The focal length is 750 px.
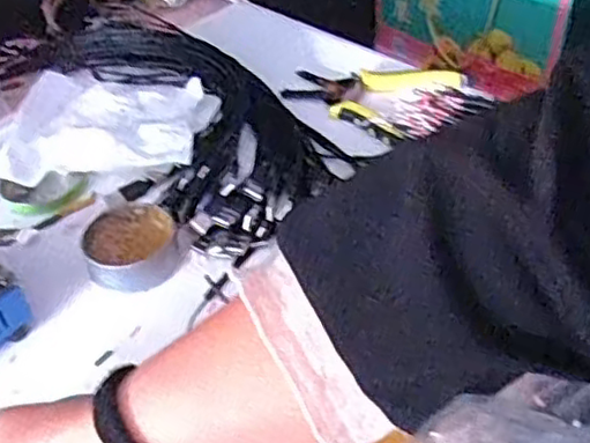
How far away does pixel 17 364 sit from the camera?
477 mm

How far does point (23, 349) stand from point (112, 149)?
0.589ft

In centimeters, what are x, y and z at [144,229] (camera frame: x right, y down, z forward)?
(-10.7, 0.6, 53.4)

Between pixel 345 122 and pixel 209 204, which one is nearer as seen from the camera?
pixel 209 204

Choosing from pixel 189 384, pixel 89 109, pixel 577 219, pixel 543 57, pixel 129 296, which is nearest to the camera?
pixel 577 219

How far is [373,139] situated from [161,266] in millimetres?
208

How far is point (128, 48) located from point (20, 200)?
0.201m

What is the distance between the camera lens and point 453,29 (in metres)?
1.084

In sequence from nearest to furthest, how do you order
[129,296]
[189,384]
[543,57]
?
1. [189,384]
2. [129,296]
3. [543,57]

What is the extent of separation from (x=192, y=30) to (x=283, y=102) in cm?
13.4

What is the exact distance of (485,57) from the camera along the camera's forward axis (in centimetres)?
106.1

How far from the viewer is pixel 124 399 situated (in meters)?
0.285

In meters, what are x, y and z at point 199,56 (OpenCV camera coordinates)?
(-0.090, -0.156, 0.700)

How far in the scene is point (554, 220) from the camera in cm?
25.0

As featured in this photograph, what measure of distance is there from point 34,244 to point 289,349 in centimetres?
35.4

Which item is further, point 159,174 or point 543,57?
point 543,57

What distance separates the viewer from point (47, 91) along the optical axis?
2.113ft

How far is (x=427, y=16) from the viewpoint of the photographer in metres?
1.109

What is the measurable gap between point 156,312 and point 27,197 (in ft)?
0.601

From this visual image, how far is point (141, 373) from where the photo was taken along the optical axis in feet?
0.953

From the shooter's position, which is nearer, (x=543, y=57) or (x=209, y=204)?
(x=209, y=204)

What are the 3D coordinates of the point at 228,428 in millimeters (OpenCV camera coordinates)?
(-25, 77, 281)

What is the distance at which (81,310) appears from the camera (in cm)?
50.5
